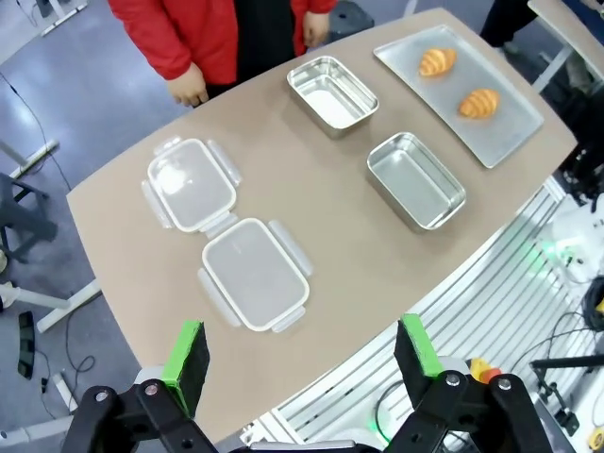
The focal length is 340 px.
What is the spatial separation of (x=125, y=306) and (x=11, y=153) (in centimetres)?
171.9

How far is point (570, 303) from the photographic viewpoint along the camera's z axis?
73.0cm

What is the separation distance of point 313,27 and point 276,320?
0.769 meters

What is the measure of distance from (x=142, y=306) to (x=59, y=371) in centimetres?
129.8

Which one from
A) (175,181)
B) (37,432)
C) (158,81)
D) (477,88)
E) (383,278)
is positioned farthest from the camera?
(158,81)

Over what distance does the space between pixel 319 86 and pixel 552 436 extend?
40.67 inches

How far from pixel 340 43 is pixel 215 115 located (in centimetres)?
37.5

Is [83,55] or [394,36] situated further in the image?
[83,55]

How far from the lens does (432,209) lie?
0.641 m

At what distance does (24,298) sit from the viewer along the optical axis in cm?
103.1

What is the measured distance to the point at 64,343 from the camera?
1351 millimetres

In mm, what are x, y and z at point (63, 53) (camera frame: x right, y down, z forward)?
(-1889, -1415, 1975)

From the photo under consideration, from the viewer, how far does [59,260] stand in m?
1.472

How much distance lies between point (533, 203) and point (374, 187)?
21.35 inches

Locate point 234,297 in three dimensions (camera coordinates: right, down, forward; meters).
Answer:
(-0.118, 0.116, 0.583)

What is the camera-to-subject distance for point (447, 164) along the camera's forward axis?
2.233ft

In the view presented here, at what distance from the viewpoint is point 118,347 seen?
1366mm

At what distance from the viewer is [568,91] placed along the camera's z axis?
6.195 ft

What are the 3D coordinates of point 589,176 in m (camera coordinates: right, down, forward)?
(1.710, -0.331, 1.499)

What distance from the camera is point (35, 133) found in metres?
1.718

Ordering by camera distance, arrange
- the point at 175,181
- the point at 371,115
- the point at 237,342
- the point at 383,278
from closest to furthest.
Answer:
the point at 237,342 → the point at 383,278 → the point at 175,181 → the point at 371,115

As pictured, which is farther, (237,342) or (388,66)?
(388,66)

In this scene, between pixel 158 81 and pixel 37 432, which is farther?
pixel 158 81
